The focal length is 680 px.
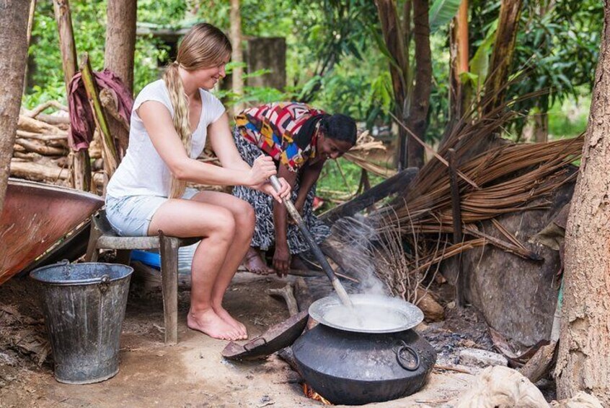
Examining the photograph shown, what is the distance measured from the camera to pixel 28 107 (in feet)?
23.2

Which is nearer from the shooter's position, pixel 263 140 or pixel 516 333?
pixel 516 333

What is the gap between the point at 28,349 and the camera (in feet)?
9.81

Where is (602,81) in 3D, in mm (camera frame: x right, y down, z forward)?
(1092, -450, 2490)

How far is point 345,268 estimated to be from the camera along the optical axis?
4285mm

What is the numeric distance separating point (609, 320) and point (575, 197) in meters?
0.48

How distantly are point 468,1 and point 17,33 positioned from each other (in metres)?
4.35

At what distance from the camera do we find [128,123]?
163 inches

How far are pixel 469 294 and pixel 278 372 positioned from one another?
4.69 ft

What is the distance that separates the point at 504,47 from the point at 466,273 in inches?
71.1

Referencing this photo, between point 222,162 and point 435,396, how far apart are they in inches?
64.0

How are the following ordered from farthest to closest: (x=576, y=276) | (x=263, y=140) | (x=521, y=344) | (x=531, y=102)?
(x=531, y=102), (x=263, y=140), (x=521, y=344), (x=576, y=276)

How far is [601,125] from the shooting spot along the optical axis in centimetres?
248

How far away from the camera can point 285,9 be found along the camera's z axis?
1028 cm

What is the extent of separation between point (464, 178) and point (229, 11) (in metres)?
6.31

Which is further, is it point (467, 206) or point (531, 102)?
point (531, 102)

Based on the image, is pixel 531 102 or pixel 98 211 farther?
pixel 531 102

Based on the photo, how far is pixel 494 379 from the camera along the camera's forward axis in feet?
7.56

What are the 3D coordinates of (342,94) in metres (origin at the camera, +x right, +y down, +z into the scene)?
(0.48, -1.42, 8.79)

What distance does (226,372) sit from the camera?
3.09 meters

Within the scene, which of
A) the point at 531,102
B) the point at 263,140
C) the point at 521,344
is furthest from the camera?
the point at 531,102

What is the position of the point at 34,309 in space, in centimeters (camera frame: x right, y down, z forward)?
(-131, 51, 328)

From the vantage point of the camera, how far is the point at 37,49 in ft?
32.8
